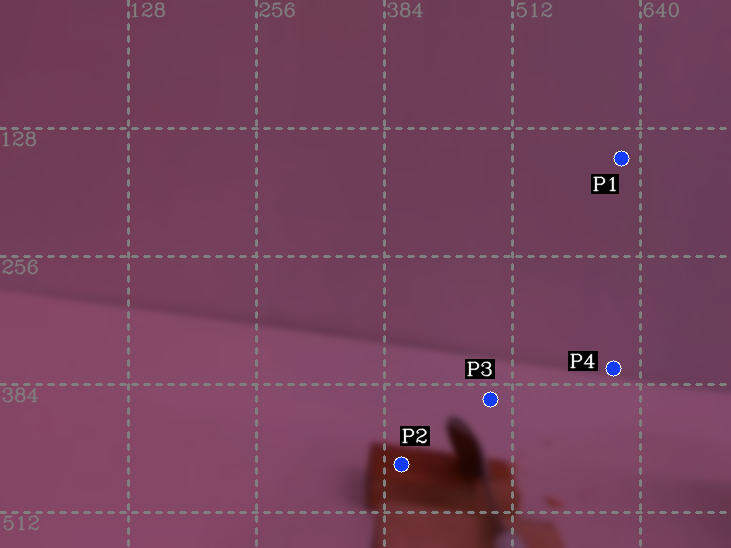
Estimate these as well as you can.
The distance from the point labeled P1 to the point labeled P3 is 7.3 inches.
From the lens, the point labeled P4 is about 19.9 inches away.
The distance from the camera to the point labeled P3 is 17.2 inches.
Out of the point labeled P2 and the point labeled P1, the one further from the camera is the point labeled P1.
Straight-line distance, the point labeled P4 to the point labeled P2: 10.1 inches.
